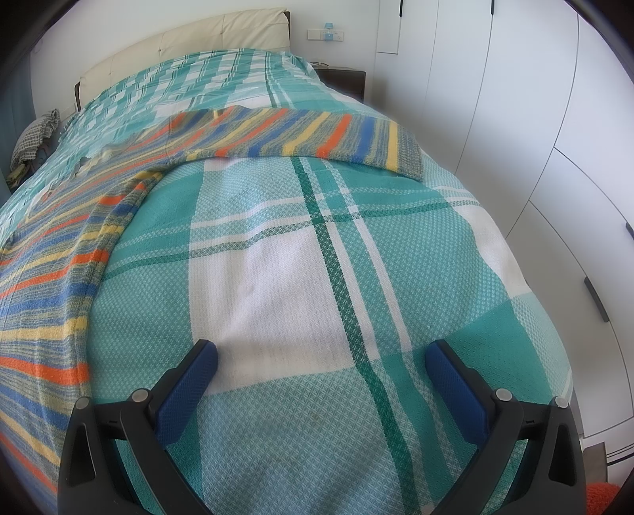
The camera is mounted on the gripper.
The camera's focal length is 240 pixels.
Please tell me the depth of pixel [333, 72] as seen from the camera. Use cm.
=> About 112.8 centimetres.
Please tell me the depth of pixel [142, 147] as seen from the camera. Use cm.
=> About 24.1 centimetres.
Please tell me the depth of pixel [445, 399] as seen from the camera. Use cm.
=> About 7.6 centimetres.
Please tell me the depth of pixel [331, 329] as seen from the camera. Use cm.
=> About 10.1 centimetres.
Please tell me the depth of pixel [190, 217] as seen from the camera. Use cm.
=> About 14.5 centimetres.
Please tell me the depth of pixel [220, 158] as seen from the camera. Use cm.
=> About 19.1 centimetres.
